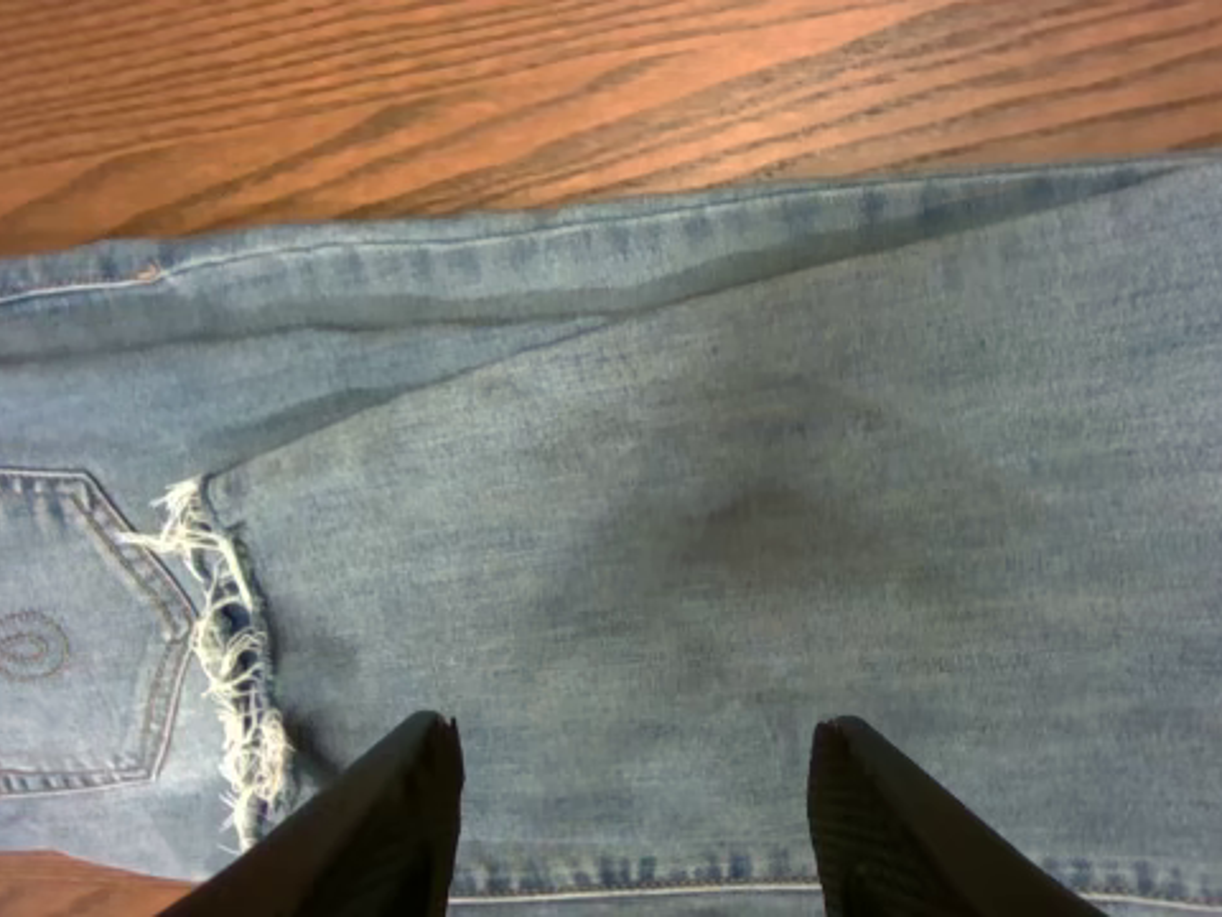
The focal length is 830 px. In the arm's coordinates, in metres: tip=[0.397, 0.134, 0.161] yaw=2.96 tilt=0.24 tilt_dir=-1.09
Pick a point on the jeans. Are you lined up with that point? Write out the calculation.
Jeans: at (653, 480)
Going straight down, the gripper lands at: (711, 455)
Gap right in the picture ≈ -0.016 m
Gap up in the picture ≈ -0.008 m
Picture right, in the arm's axes = (cos(yaw), sin(yaw)) = (cos(2.96), sin(2.96)) = (-0.984, 0.181)
Picture up, in the arm's axes = (-sin(yaw), cos(yaw)) = (-0.181, -0.984)
Move = gap right × picture right + gap up × picture up = -0.016 × (-0.984, 0.181) + (-0.008) × (-0.181, -0.984) = (0.017, 0.005) m
New position = tip + move = (0.397, 0.134) + (0.017, 0.005) = (0.414, 0.139) m
Distance to move = √(0.017² + 0.005²) = 0.018 m
Lined up (within 0.02 m)? 0.018 < 0.02, so yes
